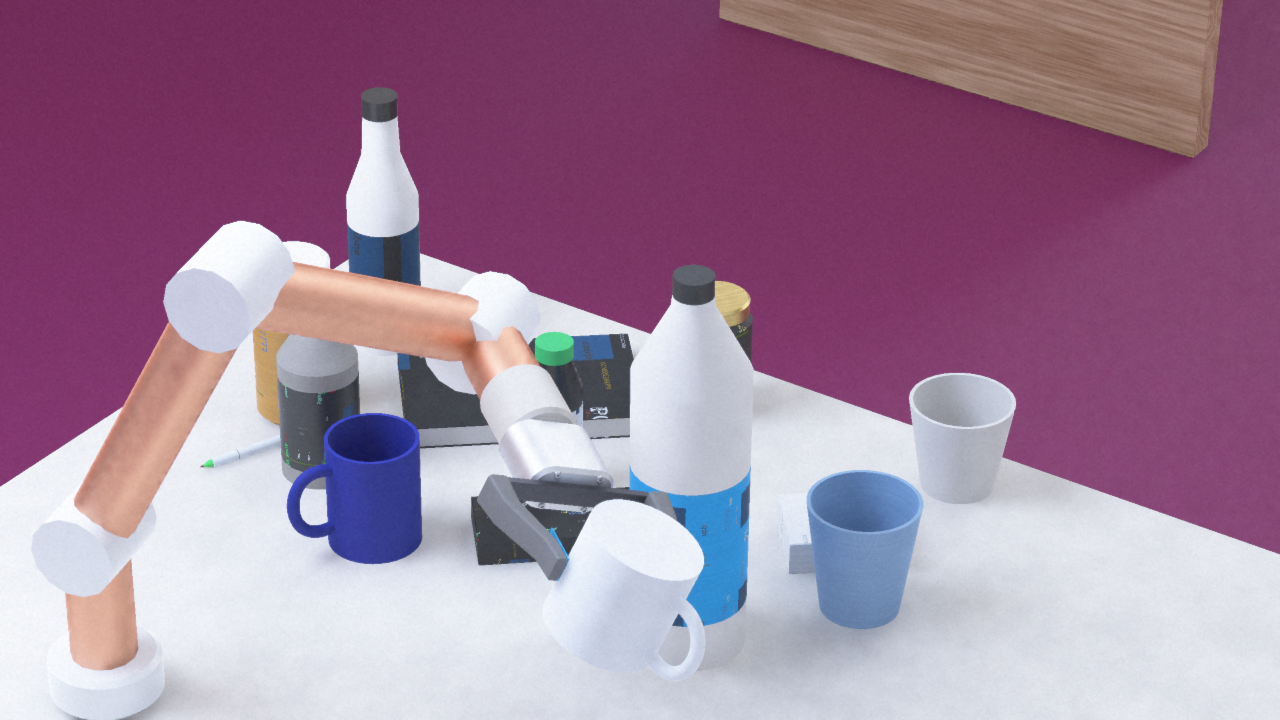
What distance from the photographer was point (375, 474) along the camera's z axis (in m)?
2.65

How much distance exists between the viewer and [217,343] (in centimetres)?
231.1

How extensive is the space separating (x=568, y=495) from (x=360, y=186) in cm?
58.6

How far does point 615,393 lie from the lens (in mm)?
2874

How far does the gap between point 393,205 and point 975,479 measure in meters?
0.54

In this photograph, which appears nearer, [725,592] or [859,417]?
[725,592]

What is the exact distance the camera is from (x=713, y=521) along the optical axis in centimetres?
251.3

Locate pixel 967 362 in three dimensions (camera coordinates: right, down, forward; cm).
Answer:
(39.1, 0.3, 417.1)

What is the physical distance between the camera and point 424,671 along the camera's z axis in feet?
8.45

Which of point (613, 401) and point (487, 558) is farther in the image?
point (613, 401)

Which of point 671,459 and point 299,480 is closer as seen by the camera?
point 671,459

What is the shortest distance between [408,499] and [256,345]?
0.24 metres

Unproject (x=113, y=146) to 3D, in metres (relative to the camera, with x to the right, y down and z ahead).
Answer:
(-0.696, -0.282, 4.624)

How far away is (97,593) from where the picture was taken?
2.46 metres

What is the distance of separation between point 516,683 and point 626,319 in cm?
171.3

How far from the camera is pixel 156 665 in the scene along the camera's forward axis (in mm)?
2524

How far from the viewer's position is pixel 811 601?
8.714ft

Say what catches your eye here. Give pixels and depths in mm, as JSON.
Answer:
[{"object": "bottle", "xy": [382, 201], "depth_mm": 2887}]
